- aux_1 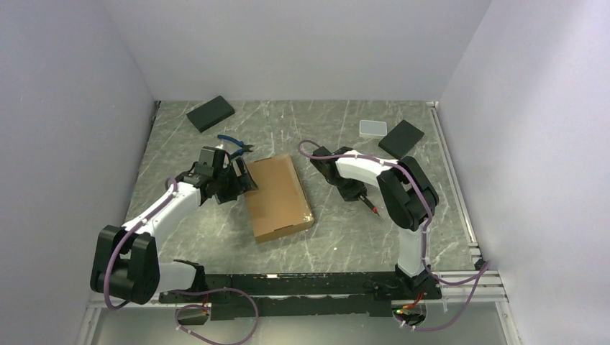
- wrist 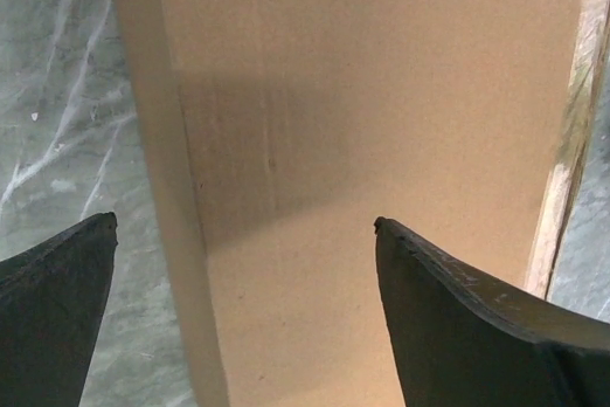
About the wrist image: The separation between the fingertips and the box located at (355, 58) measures 6 cm.
